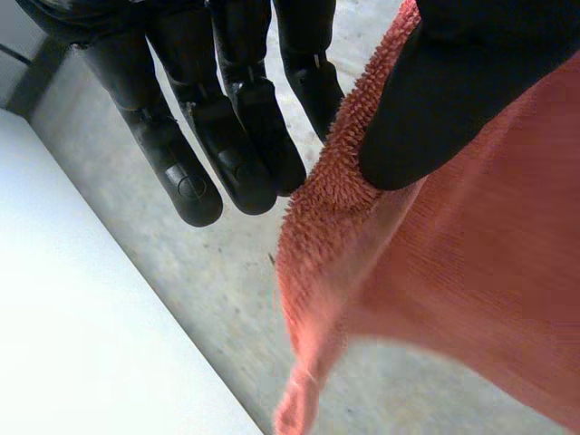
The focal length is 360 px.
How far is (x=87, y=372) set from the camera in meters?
0.481

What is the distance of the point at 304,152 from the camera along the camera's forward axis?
63.8 centimetres

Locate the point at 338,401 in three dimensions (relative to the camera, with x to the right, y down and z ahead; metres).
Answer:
(0.068, 0.261, 0.510)

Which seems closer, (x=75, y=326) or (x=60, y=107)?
(x=75, y=326)

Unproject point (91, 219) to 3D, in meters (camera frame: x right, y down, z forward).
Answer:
(-0.461, -0.002, 0.816)

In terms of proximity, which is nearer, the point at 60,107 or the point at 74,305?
the point at 74,305

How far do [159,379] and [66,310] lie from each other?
0.594 feet

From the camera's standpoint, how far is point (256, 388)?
1.883 feet

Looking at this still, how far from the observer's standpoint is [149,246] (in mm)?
757

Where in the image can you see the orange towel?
(435, 271)

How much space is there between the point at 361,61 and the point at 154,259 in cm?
55.9

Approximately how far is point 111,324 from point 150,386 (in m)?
0.128

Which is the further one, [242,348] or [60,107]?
[60,107]

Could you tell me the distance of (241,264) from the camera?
2.102 feet

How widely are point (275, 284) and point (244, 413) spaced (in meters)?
0.213

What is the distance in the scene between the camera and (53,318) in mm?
524

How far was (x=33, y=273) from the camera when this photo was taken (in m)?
0.578

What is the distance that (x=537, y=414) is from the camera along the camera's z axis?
0.404 m
